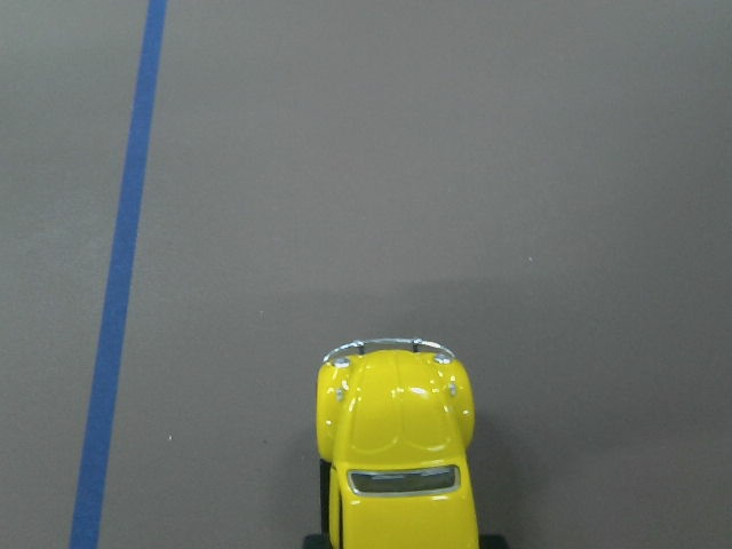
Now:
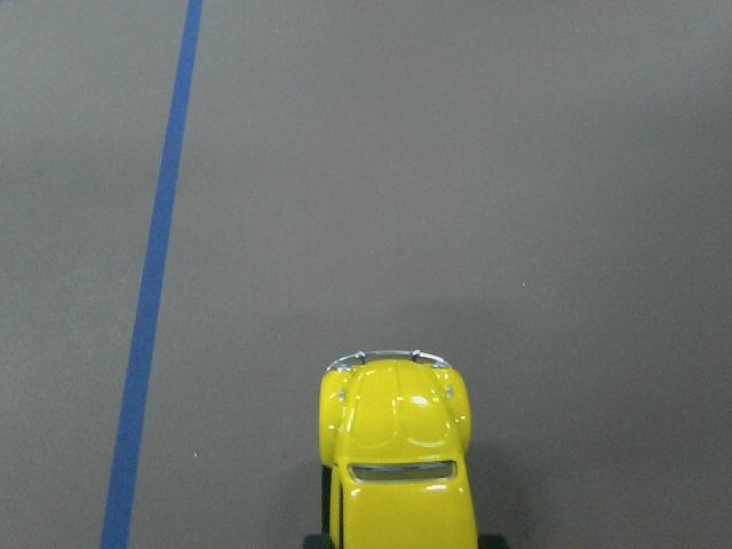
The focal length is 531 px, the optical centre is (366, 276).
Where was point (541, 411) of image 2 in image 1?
[544, 399]
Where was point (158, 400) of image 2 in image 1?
[132, 381]
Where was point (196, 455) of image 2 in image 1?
[174, 442]
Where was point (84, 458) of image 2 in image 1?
[53, 442]
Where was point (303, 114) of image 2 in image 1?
[292, 55]
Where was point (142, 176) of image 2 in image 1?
[111, 124]
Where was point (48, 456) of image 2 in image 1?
[15, 440]
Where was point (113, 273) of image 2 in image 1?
[81, 237]
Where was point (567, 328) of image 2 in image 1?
[576, 309]
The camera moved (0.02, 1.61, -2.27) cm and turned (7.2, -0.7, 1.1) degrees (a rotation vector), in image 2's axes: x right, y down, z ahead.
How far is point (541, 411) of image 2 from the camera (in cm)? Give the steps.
Match in image 1: (544, 399)
Lens distortion: small
Corrected for the turn = (544, 399) rotated by (-7.2, 0.7, -1.1) degrees = (561, 469)
Disparity in y = 469 − 411 = 58 px
Pixels from centre = 469 − 276 = 193 px
Depth = (focal length × move down − pixels from centre × move ahead) ÷ disparity = (531 × 1.61 − 193 × (-2.27)) ÷ 58 = (854.91 − (-438.11)) ÷ 58 = 1293.02 ÷ 58 = 22.3 cm
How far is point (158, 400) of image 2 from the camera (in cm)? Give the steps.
Match in image 1: (132, 381)
Lens distortion: small
Corrected for the turn = (132, 381) rotated by (-7.2, 0.7, -1.1) degrees = (135, 456)
Disparity in y = 456 − 400 = 56 px
Pixels from centre = 456 − 276 = 180 px
Depth = (focal length × move down − pixels from centre × move ahead) ÷ disparity = (531 × 1.61 − 180 × (-2.27)) ÷ 56 = (854.91 − (-408.6)) ÷ 56 = 1263.51 ÷ 56 = 22.6 cm
